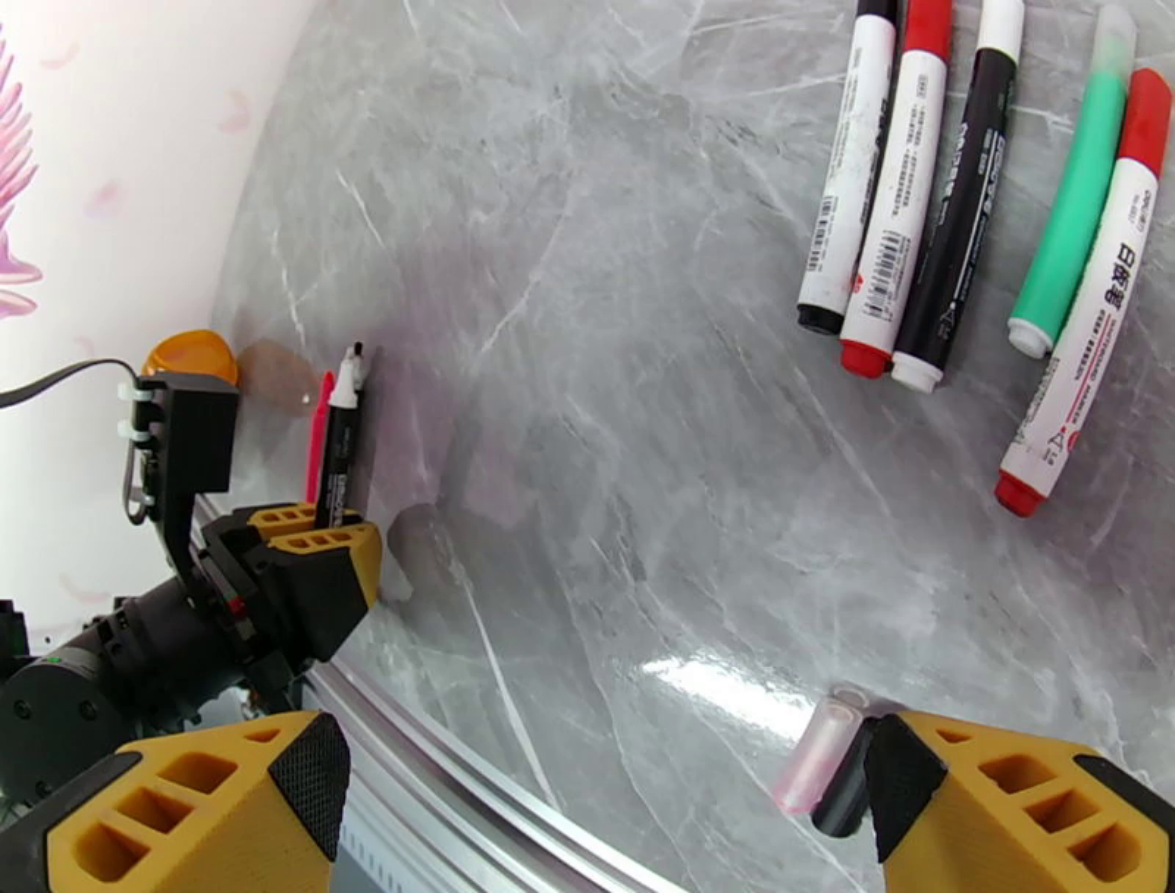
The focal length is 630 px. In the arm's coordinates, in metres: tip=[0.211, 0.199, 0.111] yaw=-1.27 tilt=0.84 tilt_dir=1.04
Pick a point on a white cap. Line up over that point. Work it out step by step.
White cap: pixel (915, 373)
Where the gripper would land: (823, 640)
Error right in the image ~ 0.034 m
Error up in the image ~ 0.074 m
Image right, in the arm's axes = (cos(yaw), sin(yaw)) = (cos(-1.27), sin(-1.27)) = (0.296, -0.955)
Image up, in the arm's axes = (-sin(yaw), cos(yaw)) = (0.955, 0.296)
Move = error right * image right + error up * image up = 0.034 * (0.296, -0.955) + 0.074 * (0.955, 0.296) = (0.081, -0.011) m
Target = tip + move = (0.211, 0.199) + (0.081, -0.011) = (0.292, 0.188) m
Length of the move = sqrt(0.081**2 + (-0.011)**2) = 0.082 m
Lined up already (within 0.02 m)? 0.082 >= 0.02, so no
